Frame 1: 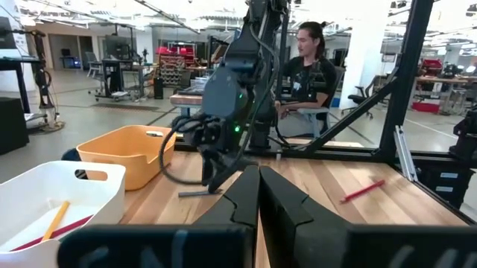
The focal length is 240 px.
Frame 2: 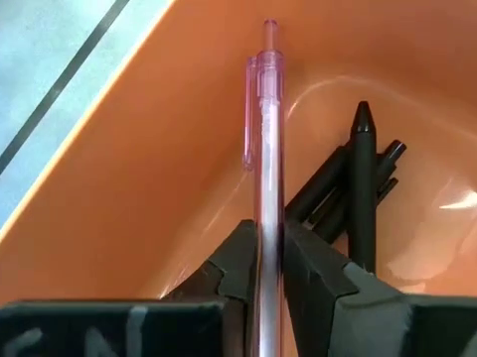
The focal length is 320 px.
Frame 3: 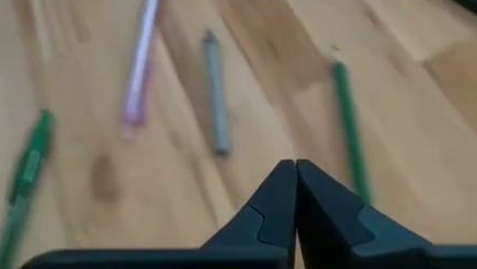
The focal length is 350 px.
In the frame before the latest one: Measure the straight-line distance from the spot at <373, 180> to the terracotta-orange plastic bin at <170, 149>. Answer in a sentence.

It's about 0.081 m.

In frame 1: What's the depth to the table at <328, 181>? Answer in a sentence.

The camera is 0.557 m from the table at <328, 181>.

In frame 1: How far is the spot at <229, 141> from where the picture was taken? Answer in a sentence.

The camera is 0.400 m from the spot at <229, 141>.

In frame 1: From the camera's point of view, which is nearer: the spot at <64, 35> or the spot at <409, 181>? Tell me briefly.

Closer: the spot at <409, 181>

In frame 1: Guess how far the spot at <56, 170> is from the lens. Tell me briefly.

Close to 0.397 m.

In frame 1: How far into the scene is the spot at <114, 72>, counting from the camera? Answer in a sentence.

The spot at <114, 72> sits about 4.882 m away.

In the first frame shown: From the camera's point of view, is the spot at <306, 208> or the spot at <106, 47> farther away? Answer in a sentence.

My answer is the spot at <106, 47>.

